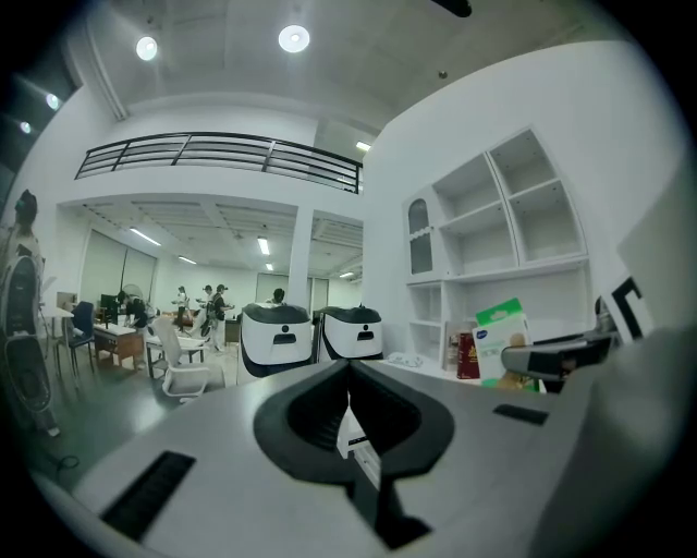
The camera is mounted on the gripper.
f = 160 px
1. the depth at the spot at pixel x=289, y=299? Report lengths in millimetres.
around 1901 millimetres
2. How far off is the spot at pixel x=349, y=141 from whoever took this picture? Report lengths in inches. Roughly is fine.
around 136 inches
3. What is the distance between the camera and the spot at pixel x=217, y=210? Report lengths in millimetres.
around 2345 millimetres
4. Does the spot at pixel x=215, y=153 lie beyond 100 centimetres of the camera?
yes
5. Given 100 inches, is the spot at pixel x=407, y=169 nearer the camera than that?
yes
